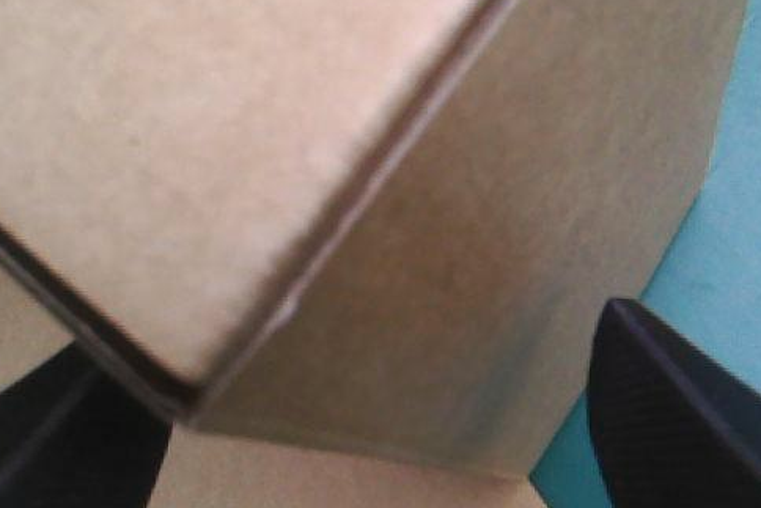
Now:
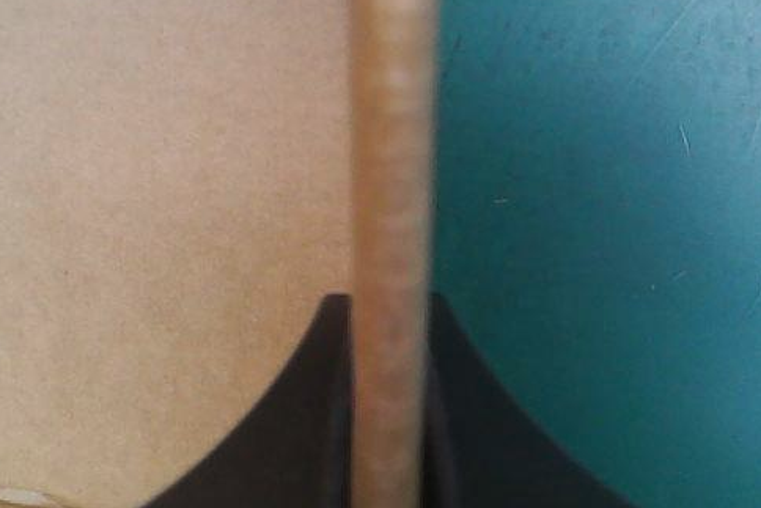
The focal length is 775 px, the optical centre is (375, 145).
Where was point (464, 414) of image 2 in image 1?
on the gripper
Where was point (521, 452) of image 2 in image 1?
on the gripper
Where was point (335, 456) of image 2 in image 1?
on the gripper
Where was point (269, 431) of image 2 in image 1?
on the gripper
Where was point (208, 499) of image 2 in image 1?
on the gripper
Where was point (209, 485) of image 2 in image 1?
on the gripper
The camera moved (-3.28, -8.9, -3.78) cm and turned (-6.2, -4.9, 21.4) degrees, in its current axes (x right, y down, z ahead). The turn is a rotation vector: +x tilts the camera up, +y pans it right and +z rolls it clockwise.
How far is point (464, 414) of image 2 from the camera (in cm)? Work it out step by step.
Match in image 1: it moves with the camera, so can't triangulate
Estimated depth ≈ 8.4 cm
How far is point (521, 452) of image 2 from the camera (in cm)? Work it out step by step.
Match in image 1: it moves with the camera, so can't triangulate
Estimated depth ≈ 7.7 cm
